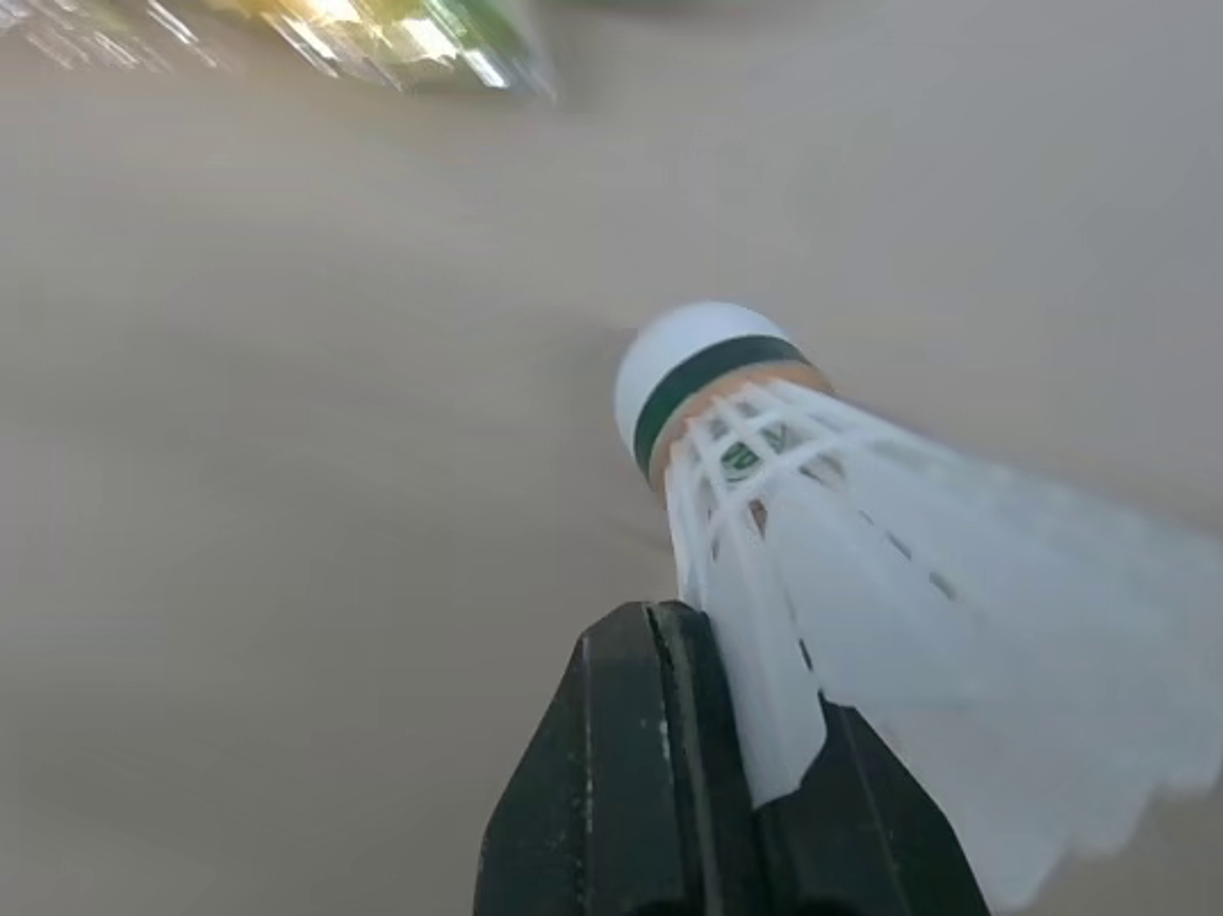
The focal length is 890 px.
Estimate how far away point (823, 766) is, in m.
0.065
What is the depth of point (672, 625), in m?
0.080
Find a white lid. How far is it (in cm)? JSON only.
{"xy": [684, 331], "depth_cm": 12.2}
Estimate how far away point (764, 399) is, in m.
0.111
